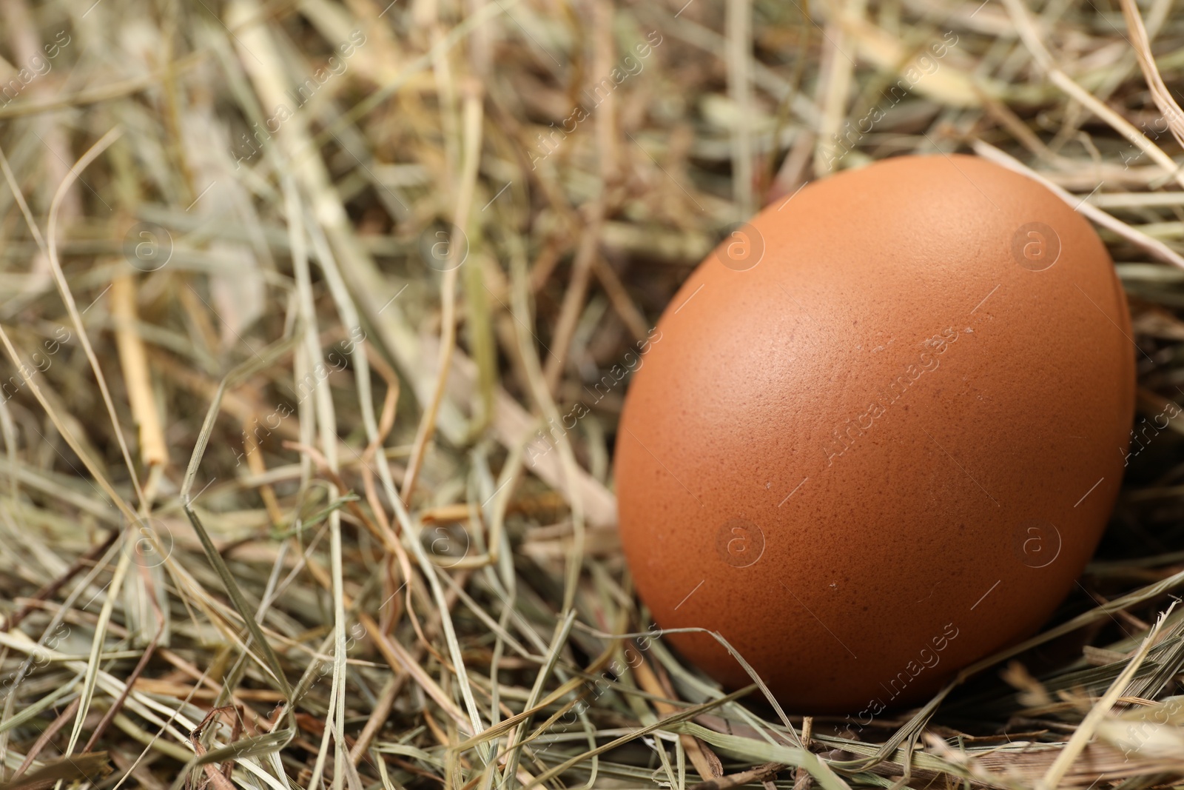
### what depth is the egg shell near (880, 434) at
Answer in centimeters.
Approximately 8.2 cm.

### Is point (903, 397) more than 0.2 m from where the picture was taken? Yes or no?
No.

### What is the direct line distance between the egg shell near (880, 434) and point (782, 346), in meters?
roughly 0.011 m

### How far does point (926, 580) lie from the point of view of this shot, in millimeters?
It's about 83 mm away.

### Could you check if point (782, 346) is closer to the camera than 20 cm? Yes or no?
Yes.

